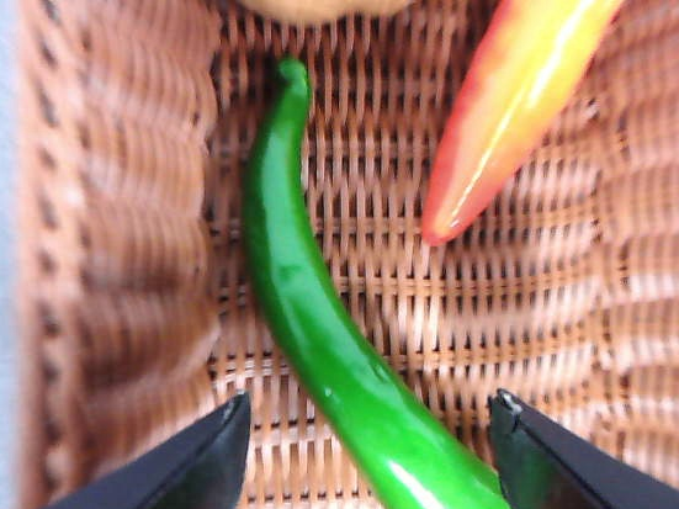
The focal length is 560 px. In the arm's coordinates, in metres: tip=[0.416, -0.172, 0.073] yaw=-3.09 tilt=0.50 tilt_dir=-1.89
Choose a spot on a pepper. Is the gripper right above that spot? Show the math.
Pepper: at (340, 358)
Going straight down, the gripper lands at: (357, 402)
Gap right in the image ≈ -0.004 m
Gap up in the image ≈ 0.012 m
Image right, in the arm's axes = (cos(yaw), sin(yaw)) = (cos(-3.09), sin(-3.09)) = (-0.999, -0.052)
Image up, in the arm's axes = (-sin(yaw), cos(yaw)) = (0.052, -0.999)
Move = gap right × image right + gap up × image up = -0.004 × (-0.999, -0.052) + 0.012 × (0.052, -0.999) = (0.005, -0.012) m
Target = tip + move = (0.416, -0.172) + (0.005, -0.012) = (0.421, -0.184) m
Distance to move = √(0.005² + (-0.012)²) = 0.013 m
Lined up (within 0.02 m)? 0.013 < 0.02, so yes
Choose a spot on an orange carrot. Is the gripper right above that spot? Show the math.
Orange carrot: at (512, 105)
Going straight down, the gripper lands at: (357, 402)
Gap right in the image ≈ 0.046 m
Gap up in the image ≈ 0.087 m
Image right, in the arm's axes = (cos(yaw), sin(yaw)) = (cos(-3.09), sin(-3.09)) = (-0.999, -0.052)
Image up, in the arm's axes = (-sin(yaw), cos(yaw)) = (0.052, -0.999)
Move = gap right × image right + gap up × image up = 0.046 × (-0.999, -0.052) + 0.087 × (0.052, -0.999) = (-0.041, -0.089) m
Target = tip + move = (0.416, -0.172) + (-0.041, -0.089) = (0.375, -0.261) m
Distance to move = √((-0.041)² + (-0.089)²) = 0.098 m
Lined up (within 0.02 m)? 0.098 ≥ 0.02, so no
